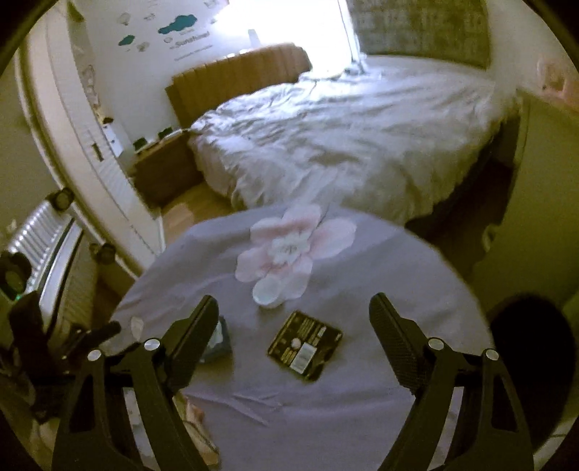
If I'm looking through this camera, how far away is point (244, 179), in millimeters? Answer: about 669 millimetres
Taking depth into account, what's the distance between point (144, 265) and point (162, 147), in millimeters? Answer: about 1183 millimetres
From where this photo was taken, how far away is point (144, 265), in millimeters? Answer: about 938 millimetres
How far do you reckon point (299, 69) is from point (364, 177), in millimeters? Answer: about 2385 millimetres
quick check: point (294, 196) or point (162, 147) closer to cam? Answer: point (294, 196)
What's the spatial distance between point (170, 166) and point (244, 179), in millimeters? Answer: about 1453 millimetres
